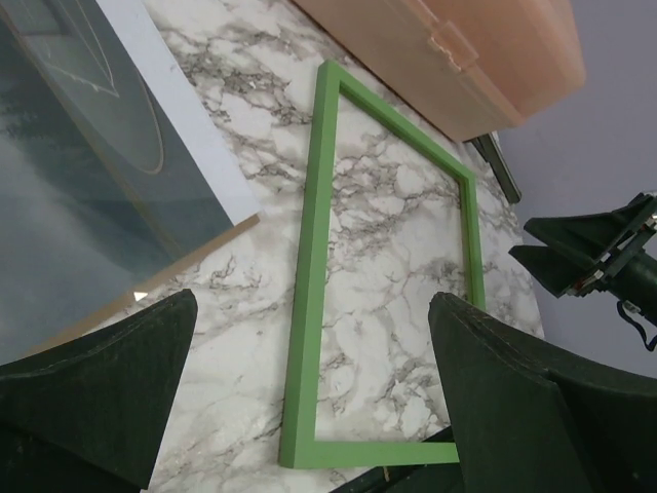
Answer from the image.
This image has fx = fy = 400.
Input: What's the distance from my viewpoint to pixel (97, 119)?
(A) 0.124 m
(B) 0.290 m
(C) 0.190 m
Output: B
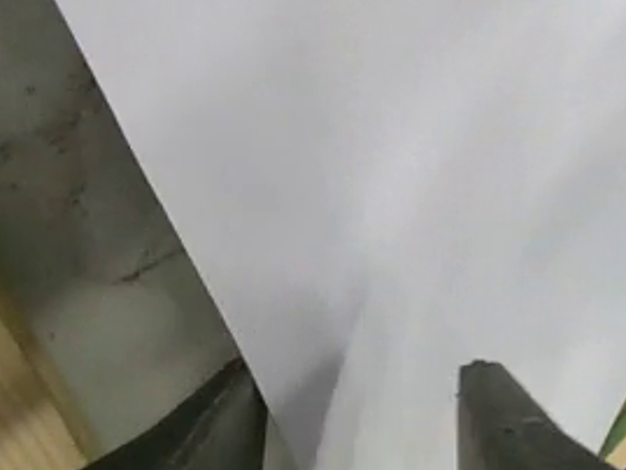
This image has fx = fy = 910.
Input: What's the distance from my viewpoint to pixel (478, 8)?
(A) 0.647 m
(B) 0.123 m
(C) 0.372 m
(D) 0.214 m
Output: D
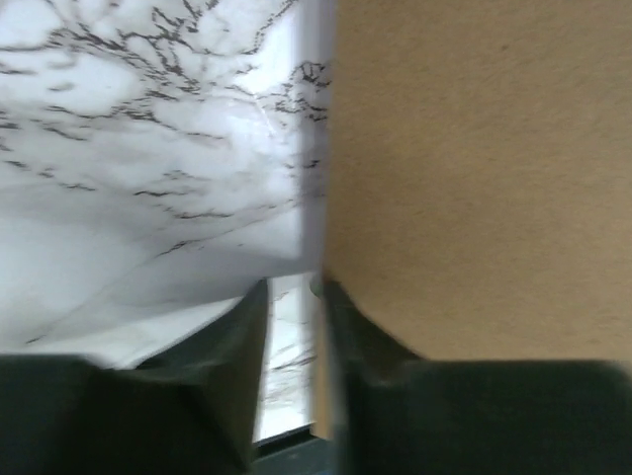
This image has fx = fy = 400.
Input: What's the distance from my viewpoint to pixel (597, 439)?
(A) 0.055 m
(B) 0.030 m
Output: B
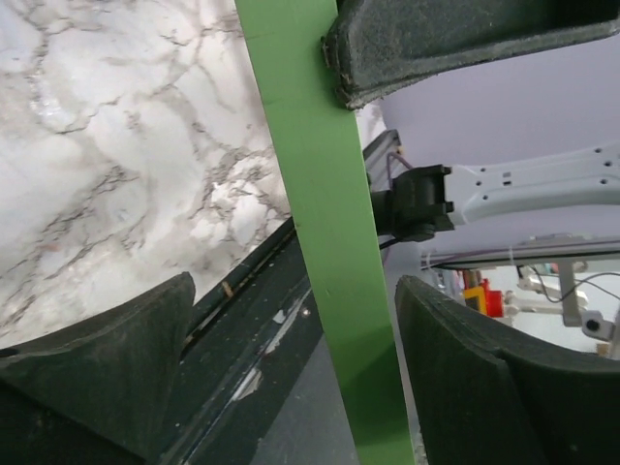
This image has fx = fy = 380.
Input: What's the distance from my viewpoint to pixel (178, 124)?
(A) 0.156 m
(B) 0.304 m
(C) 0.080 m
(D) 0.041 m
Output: B
